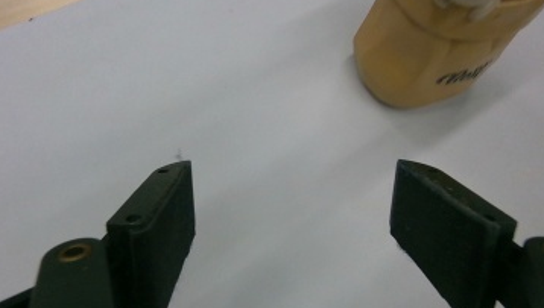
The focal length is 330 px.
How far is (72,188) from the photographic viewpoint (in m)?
0.184

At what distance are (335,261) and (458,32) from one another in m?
0.126

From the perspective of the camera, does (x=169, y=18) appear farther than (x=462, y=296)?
Yes

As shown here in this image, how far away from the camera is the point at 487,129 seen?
0.210m

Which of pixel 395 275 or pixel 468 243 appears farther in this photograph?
pixel 395 275

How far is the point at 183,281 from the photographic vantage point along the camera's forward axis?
16.3cm

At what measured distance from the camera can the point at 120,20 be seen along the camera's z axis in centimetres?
24.5

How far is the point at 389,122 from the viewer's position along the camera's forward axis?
0.210 metres

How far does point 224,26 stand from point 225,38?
13mm

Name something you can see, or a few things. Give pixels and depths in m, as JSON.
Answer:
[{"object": "pot", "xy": [447, 46], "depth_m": 0.164}]

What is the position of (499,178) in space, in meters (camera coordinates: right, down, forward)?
(0.134, 0.014, 0.195)

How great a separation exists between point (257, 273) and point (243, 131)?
85 millimetres

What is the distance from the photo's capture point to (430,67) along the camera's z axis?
17.5cm

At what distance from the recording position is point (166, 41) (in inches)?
9.31

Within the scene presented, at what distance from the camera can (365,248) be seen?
0.174 meters

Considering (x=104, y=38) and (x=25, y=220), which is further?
(x=104, y=38)

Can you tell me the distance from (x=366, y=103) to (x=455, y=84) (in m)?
0.051

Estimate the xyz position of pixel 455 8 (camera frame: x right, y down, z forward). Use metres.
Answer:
(0.081, -0.065, 0.147)
